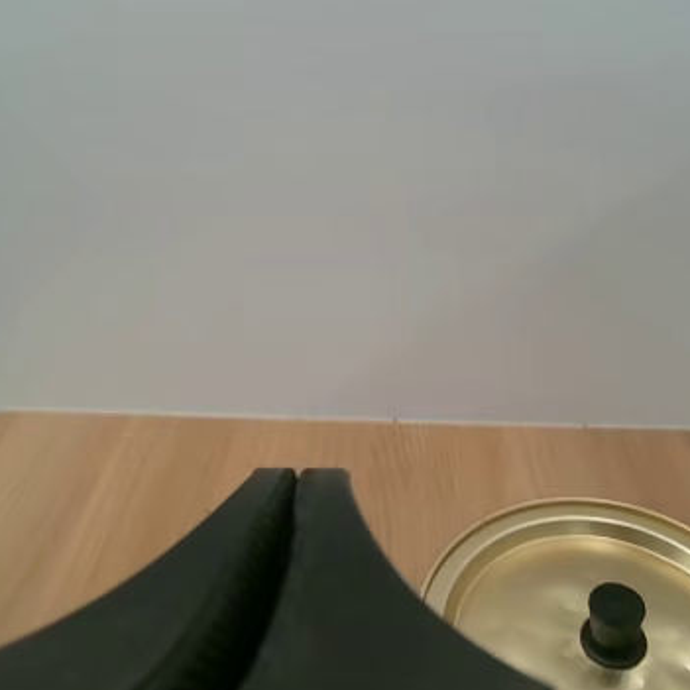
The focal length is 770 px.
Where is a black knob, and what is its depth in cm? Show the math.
Location: (612, 635)
Endpoints: (613, 582), (613, 667)
Size in the image = 667 − 582 = 85 px
Actual size ≈ 3.4 cm
Distance from the camera = focal length × actual size / size in the image = 770 × 3.4 / 85 = 30.8 cm
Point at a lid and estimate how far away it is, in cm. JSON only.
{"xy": [677, 663], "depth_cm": 31.7}
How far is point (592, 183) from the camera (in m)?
0.457
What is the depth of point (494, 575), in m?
0.364
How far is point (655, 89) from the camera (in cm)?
42.4
